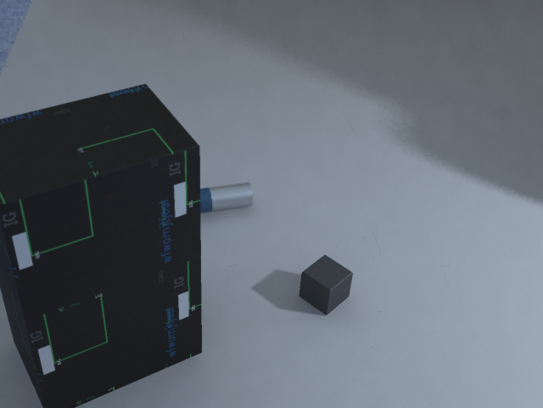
What is the range offset of the spot at pixel (333, 48) behind the cube @ (325, 284)? Answer in centimeters. Format: JSON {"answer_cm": 29.4}
What is the range offset of the spot at pixel (307, 298) behind the box @ (93, 239)? Answer in centimeters. Format: JSON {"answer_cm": 13.9}
What is the range offset of the spot at pixel (349, 218) behind the spot at pixel (3, 180)? Answer in centimeters. Format: JSON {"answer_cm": 24.0}
What is the range offset of the spot at pixel (209, 244) behind the spot at pixel (119, 135)? Answer in centimeters. Format: JSON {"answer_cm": 17.8}
